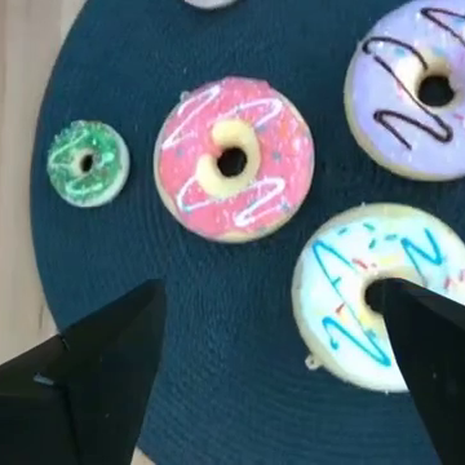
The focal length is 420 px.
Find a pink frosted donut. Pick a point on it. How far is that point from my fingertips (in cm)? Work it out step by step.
Where the fingertips would meet: pixel (284, 302), depth ~ 10.9 cm
Pink frosted donut: pixel (234, 114), depth ~ 20.2 cm
Ahead = object depth - fingertip depth = 20.2 - 10.9 = 9.3 cm
Right of the fingertips ~ -1.5 cm
Down from the fingertips ~ -7.4 cm
Straight-line distance = sqrt(ahead**2 + right**2 + down**2) = sqrt(9.3**2 + (-1.5)**2 + (-7.4)**2) = 12.0 cm
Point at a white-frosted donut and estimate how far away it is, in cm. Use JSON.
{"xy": [385, 239], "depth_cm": 17.7}
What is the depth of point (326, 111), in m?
0.22
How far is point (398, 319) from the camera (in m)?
0.10
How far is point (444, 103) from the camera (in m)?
0.19
